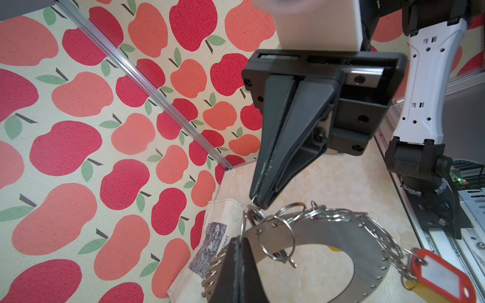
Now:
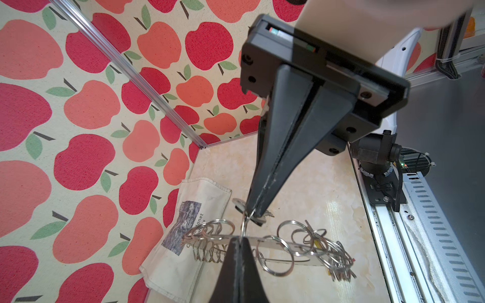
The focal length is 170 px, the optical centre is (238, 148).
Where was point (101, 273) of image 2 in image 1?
[132, 293]
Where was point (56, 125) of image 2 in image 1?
[104, 152]
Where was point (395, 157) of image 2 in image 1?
[442, 171]
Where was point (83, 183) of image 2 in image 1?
[122, 203]
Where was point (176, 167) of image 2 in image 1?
[203, 189]
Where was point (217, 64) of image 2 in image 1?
[239, 89]
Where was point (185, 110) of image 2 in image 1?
[211, 133]
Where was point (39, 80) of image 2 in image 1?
[95, 116]
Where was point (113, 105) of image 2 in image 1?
[149, 133]
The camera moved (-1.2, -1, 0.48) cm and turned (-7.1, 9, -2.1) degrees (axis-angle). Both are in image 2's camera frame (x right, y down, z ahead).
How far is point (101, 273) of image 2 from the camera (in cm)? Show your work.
Match in image 1: (132, 293)
Lens distortion: small, but non-square pixels can throw off triangulation
Depth by eye ~ 54.6 cm
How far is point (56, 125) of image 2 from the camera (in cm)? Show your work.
Match in image 1: (104, 152)
Lens distortion: small
Without the rotation = (104, 152) rotated by (7.1, -9, 2.1) degrees = (53, 124)
Parallax in x = 53 - 56 = -3 px, too small to triangulate
Depth by eye ~ 53.2 cm
